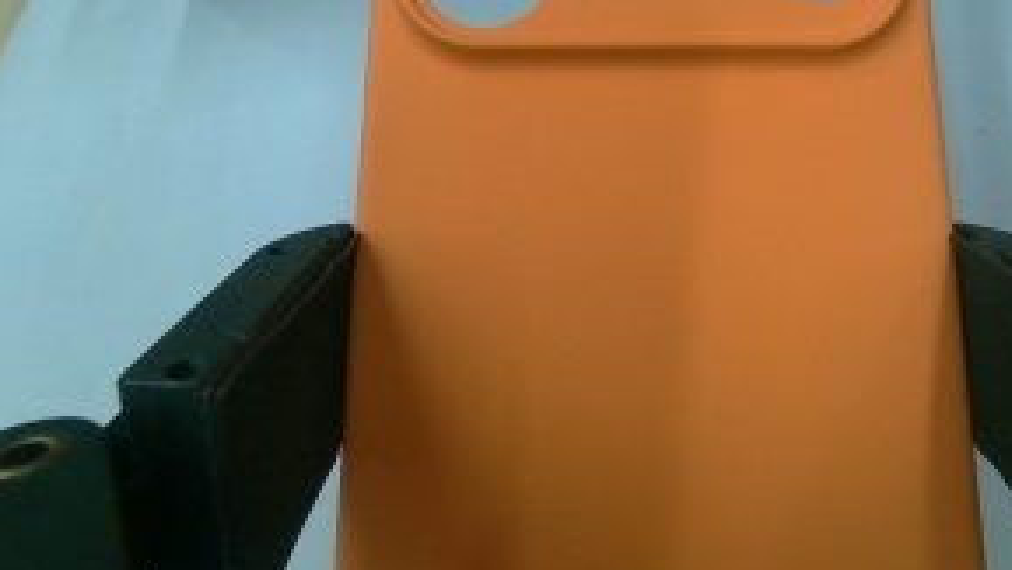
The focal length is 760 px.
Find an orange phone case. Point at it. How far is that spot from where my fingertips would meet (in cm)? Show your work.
Where the fingertips would meet: pixel (632, 273), depth: about 11.4 cm
Orange phone case: pixel (663, 459), depth: about 8.0 cm
Ahead = object depth - fingertip depth = 8.0 - 11.4 = -3.4 cm
Right of the fingertips: about 0.0 cm
Down from the fingertips: about 1.7 cm
Distance = sqrt(ahead^2 + right^2 + down^2) = sqrt((-3.4)^2 + 0.0^2 + 1.7^2) = 3.8 cm
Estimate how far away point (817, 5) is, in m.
0.090
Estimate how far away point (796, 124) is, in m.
0.088
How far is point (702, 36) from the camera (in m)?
0.089
